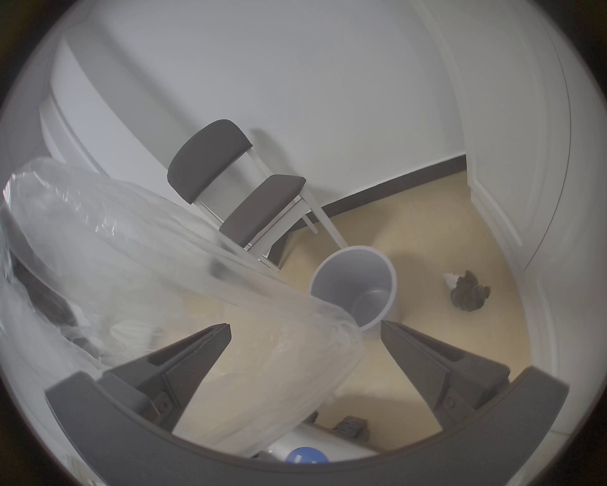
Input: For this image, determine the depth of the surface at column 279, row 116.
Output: 602 mm
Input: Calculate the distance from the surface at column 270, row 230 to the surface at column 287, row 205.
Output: 84 mm
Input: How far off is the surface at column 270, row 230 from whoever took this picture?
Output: 445 mm
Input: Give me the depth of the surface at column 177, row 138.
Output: 620 mm
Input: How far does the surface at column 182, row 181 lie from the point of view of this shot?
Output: 572 mm
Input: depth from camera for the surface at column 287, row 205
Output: 423 mm
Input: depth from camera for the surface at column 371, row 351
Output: 435 mm
